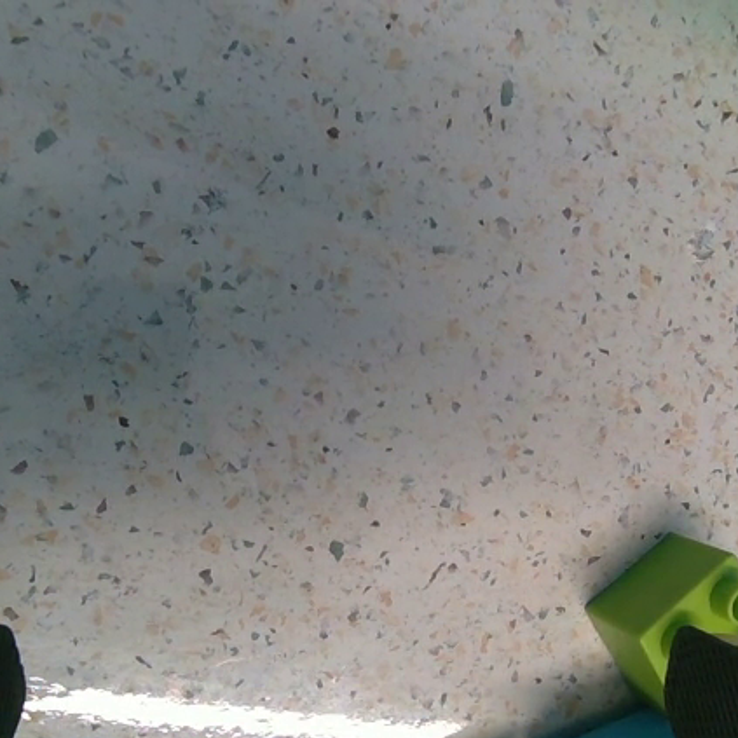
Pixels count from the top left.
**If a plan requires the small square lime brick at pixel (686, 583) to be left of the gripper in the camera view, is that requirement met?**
no

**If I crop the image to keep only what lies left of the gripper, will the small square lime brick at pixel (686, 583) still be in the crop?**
no

